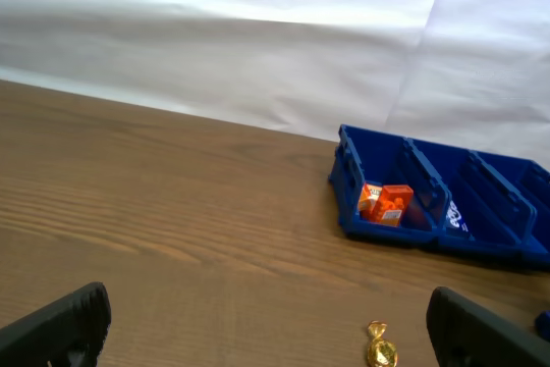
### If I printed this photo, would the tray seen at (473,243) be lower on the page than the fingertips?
no

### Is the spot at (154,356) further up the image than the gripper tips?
no

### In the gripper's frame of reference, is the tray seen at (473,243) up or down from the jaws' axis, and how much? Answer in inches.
6.1in down

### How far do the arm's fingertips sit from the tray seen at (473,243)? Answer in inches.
14.7in

